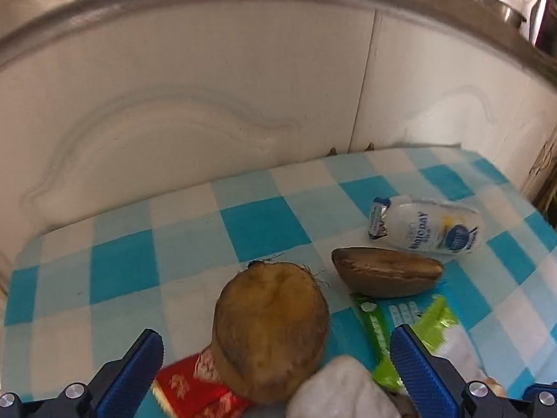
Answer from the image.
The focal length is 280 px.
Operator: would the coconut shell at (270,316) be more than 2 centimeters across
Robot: yes
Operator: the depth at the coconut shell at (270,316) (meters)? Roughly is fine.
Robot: Looks like 0.14 meters.
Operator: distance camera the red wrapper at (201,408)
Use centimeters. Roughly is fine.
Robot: Its depth is about 12 centimeters.
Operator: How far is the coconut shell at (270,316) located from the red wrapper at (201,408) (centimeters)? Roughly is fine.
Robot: Close to 6 centimeters.
